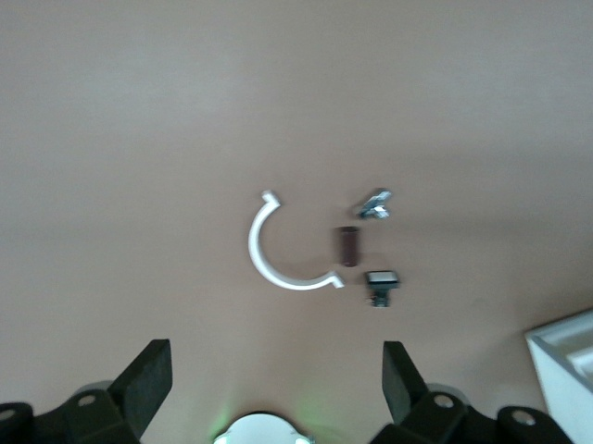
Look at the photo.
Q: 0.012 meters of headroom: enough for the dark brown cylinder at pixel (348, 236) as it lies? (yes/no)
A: No.
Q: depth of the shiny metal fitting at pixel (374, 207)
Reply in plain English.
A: Along the camera's viewing axis, the shiny metal fitting at pixel (374, 207) is 0.562 meters out.
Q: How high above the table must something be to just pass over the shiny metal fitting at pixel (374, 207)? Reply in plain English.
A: The top of the shiny metal fitting at pixel (374, 207) is 0.018 meters above the table.
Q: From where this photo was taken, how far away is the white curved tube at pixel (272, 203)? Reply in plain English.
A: Judging by eye, the white curved tube at pixel (272, 203) is 0.562 meters from the camera.
